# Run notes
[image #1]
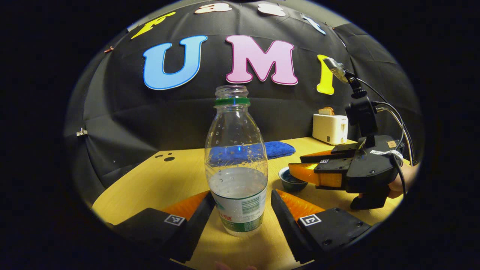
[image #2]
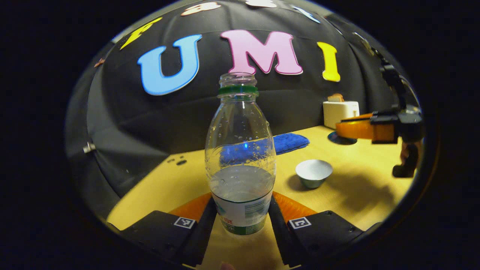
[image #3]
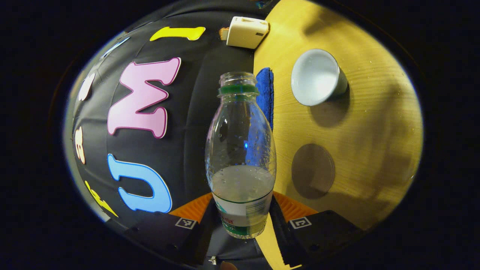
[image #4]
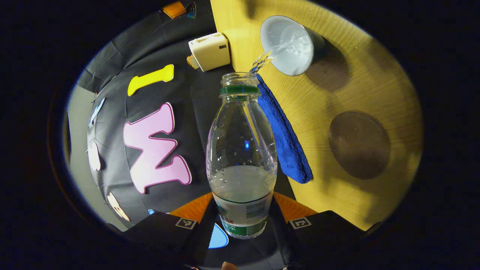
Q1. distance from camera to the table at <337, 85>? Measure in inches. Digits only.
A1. 3

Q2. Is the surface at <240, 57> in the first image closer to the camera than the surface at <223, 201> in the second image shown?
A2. No.

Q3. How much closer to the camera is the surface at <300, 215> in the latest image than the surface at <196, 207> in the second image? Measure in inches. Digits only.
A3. 1

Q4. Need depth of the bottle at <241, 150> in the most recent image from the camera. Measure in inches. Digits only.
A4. 3

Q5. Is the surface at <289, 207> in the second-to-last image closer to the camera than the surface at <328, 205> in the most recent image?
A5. Yes.

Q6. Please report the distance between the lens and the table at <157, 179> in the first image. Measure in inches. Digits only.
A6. 12

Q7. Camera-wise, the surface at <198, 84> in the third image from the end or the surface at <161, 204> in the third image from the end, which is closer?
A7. surface at <161, 204> in the third image from the end

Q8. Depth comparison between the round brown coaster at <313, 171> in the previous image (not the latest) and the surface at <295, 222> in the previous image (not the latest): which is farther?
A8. round brown coaster at <313, 171> in the previous image (not the latest)

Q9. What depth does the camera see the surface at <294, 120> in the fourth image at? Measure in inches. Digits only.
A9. 9

